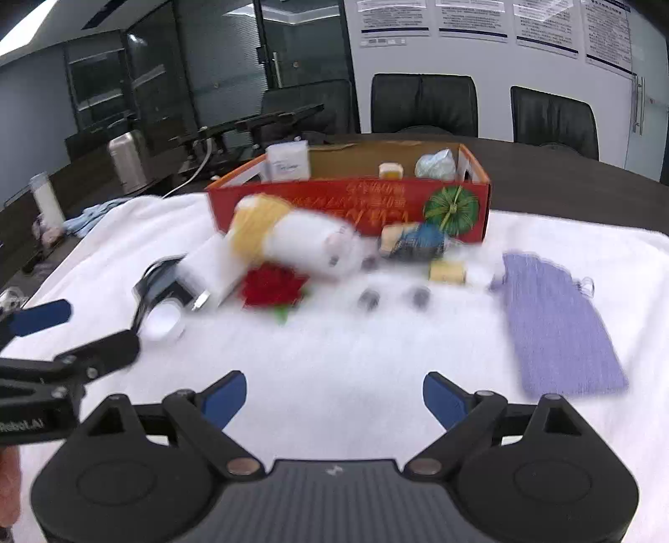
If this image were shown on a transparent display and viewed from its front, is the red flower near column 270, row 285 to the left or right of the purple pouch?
Left
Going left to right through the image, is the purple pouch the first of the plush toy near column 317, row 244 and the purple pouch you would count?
No
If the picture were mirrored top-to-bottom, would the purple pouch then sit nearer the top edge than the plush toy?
Yes
